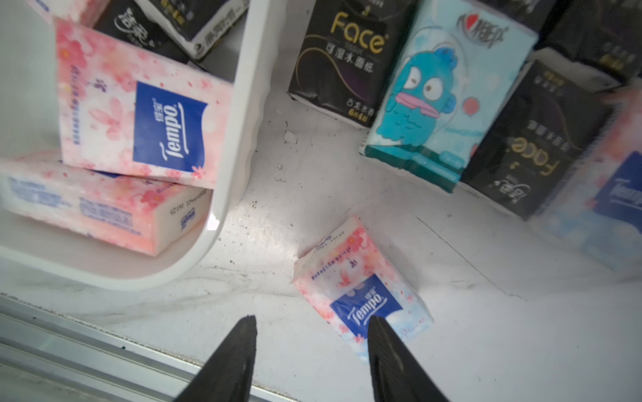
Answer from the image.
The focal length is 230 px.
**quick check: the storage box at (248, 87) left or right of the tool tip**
left

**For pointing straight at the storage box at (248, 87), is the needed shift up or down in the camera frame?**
up

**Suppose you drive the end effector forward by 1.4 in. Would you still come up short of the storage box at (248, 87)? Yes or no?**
no

